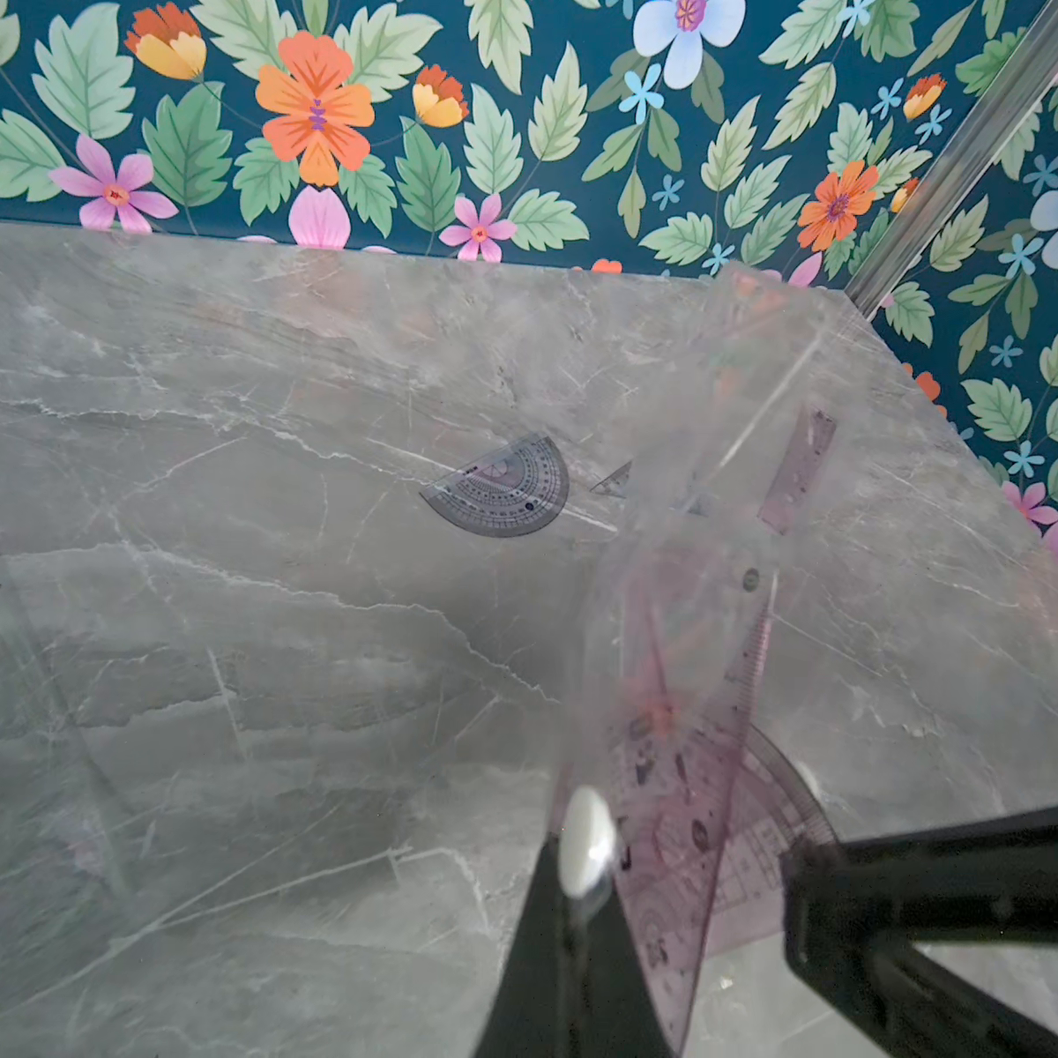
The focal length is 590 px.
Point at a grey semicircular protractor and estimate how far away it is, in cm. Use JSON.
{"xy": [507, 494], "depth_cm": 36.0}
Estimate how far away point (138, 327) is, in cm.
34.1
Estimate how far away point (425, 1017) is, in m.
0.21
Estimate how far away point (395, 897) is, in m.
0.23
